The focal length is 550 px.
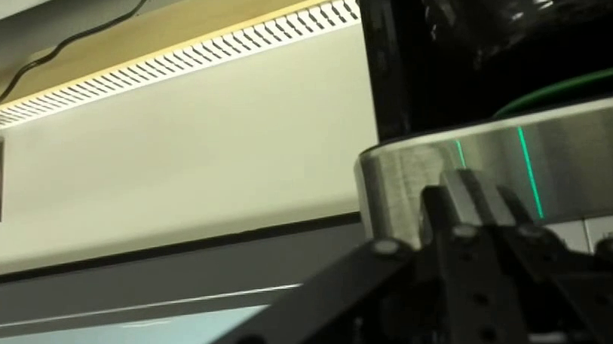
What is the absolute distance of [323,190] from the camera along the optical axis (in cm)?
57.3

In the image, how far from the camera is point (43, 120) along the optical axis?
2.526 ft

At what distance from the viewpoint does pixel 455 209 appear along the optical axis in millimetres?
143

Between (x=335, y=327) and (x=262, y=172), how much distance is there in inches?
20.23

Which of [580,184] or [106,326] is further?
[106,326]

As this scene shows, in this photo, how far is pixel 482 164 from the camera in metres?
0.159

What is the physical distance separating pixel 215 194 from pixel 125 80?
7.17 inches

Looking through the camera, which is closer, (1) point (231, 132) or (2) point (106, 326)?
(1) point (231, 132)

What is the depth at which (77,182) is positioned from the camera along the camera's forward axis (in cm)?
72.7

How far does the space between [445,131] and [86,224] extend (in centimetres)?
62.9

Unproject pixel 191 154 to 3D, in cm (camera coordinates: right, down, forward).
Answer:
(-13.0, -2.1, 65.3)

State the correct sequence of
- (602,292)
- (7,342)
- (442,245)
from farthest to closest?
(7,342) → (442,245) → (602,292)

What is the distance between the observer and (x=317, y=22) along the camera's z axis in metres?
0.576

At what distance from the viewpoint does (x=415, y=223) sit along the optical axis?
174mm

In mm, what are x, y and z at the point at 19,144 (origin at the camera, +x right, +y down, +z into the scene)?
(-379, -37, 783)

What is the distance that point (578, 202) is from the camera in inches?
5.78

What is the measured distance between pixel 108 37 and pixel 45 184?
217mm

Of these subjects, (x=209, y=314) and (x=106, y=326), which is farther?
(x=106, y=326)

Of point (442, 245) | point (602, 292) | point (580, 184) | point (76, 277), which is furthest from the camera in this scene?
point (76, 277)

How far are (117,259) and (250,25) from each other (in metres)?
0.317

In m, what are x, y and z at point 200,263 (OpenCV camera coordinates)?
(-0.114, 0.099, 0.621)

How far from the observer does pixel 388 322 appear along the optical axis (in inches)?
4.76

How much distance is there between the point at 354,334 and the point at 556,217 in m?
0.073
